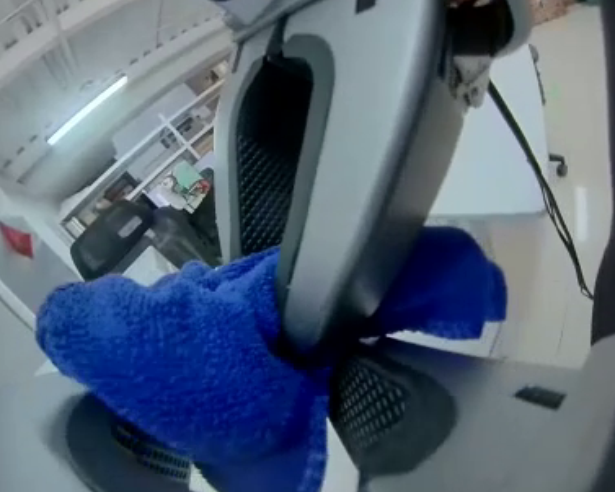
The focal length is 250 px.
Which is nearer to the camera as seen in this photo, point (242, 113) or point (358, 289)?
point (358, 289)

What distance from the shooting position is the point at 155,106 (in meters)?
2.933

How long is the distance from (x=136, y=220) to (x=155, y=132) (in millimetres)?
2554

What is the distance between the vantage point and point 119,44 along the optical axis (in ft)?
5.572

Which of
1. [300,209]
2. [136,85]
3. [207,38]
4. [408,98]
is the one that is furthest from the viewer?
[207,38]

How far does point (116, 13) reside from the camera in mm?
1265

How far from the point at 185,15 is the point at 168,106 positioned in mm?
1421

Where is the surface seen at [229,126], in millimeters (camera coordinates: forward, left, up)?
(102, 35, 56)

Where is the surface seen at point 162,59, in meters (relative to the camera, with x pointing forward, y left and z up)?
(2.453, 1.966, 2.630)

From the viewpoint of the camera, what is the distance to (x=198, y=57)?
289.9cm

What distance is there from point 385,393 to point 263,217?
0.082 metres

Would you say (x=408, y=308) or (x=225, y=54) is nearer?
(x=408, y=308)

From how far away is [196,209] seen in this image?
5.489 feet

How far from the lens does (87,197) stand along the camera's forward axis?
2.238m

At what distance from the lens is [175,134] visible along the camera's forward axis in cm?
273.6

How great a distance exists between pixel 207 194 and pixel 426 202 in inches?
72.40

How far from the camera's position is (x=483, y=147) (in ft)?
1.543

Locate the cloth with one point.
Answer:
(190, 365)
